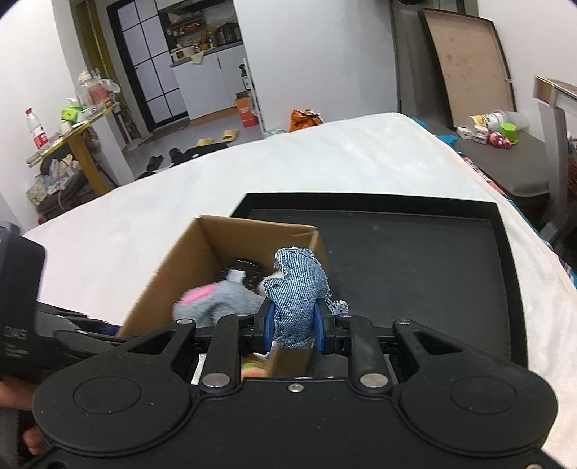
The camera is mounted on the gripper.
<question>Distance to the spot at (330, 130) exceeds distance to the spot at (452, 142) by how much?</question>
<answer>Estimated 17.0 cm.</answer>
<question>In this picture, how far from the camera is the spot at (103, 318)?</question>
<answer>The depth is 35.0 cm.</answer>
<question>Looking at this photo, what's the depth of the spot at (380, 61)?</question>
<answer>Roughly 135.9 cm.</answer>
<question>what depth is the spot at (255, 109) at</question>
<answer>Depth: 184.9 cm.</answer>
